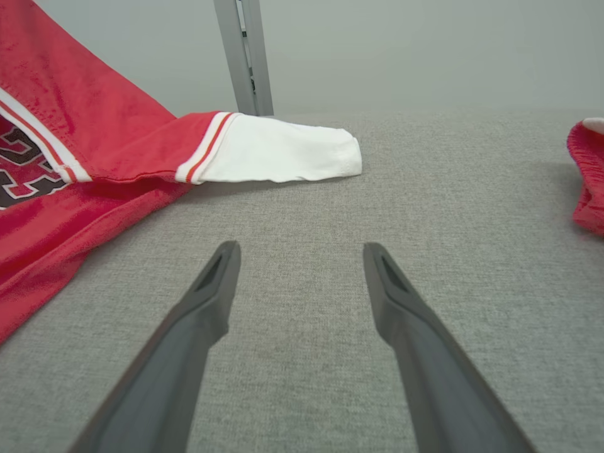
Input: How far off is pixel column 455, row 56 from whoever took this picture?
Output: 55 cm
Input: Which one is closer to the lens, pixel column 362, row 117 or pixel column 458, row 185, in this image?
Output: Pixel column 458, row 185
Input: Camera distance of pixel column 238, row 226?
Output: 20 cm
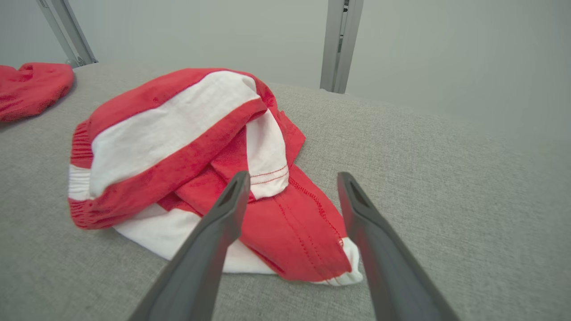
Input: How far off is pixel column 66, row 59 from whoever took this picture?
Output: 83 cm
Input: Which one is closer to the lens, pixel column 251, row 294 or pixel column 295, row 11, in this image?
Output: Pixel column 251, row 294
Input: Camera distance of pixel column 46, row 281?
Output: 13 cm
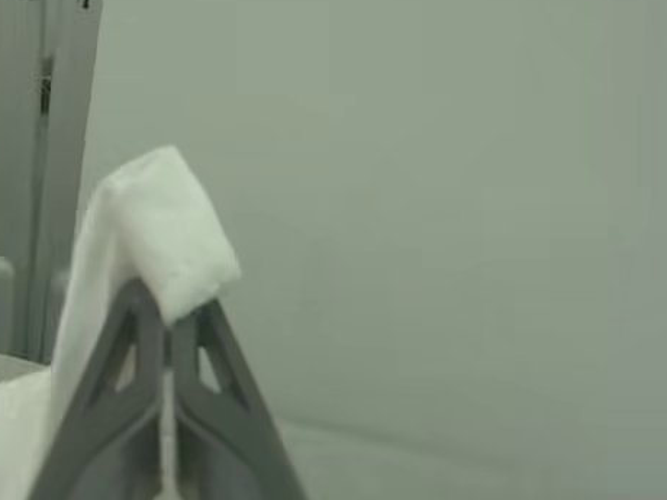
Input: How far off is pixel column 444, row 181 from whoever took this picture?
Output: 57 cm
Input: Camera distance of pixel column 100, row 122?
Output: 52 cm
